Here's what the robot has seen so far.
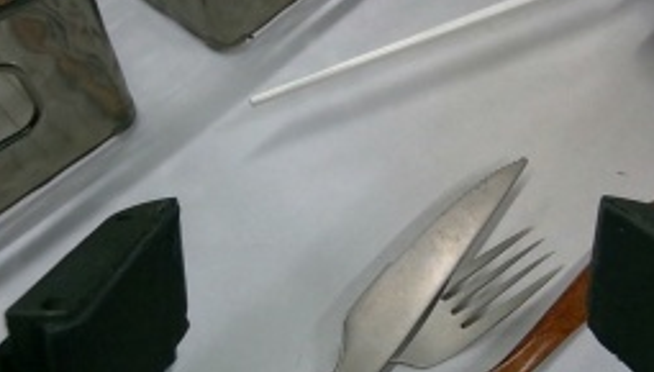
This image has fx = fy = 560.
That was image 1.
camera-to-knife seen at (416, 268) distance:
20cm
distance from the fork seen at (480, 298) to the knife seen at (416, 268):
3cm
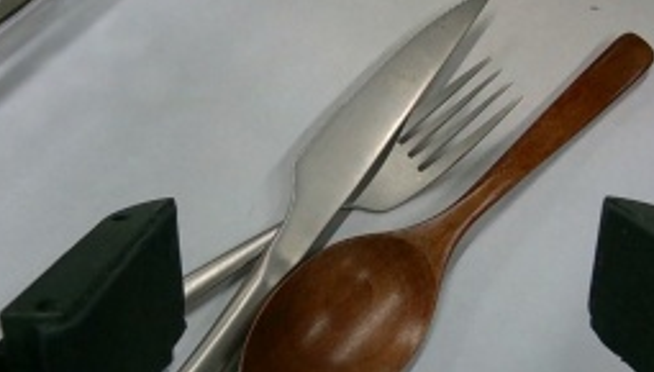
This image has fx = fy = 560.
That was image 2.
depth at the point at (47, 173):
19cm
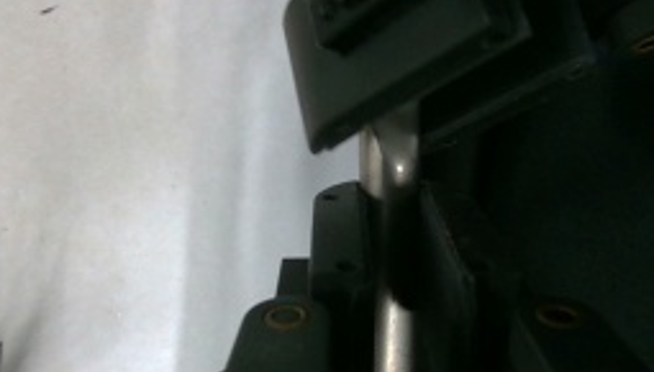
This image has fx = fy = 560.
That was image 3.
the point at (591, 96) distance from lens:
19cm
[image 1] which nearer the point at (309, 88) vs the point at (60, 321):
The point at (60, 321)
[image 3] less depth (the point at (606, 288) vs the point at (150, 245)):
The point at (150, 245)
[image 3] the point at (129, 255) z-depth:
14cm
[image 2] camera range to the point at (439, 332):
17cm
